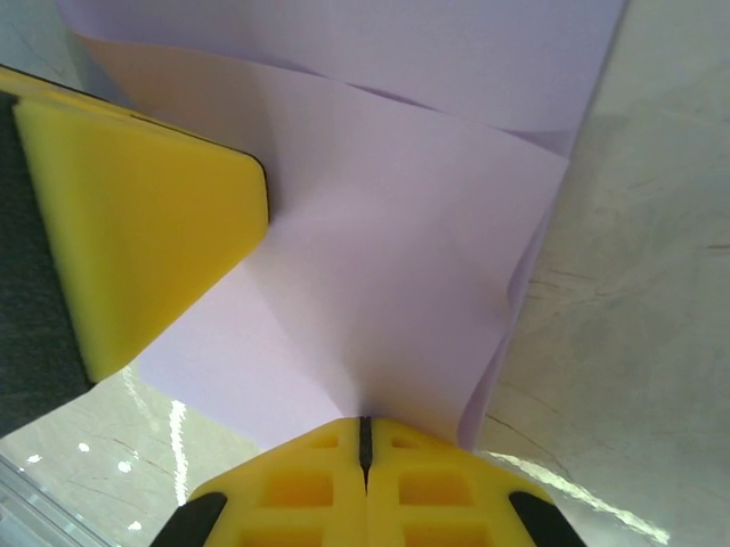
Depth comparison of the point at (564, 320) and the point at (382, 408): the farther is the point at (382, 408).
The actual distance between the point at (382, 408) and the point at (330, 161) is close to 2.1 in.
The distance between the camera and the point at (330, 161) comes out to 3.0 in.
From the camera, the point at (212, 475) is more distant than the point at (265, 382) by 1.3 in.
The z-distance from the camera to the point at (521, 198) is 2.6 in.
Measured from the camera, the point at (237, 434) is 5.0 in away.
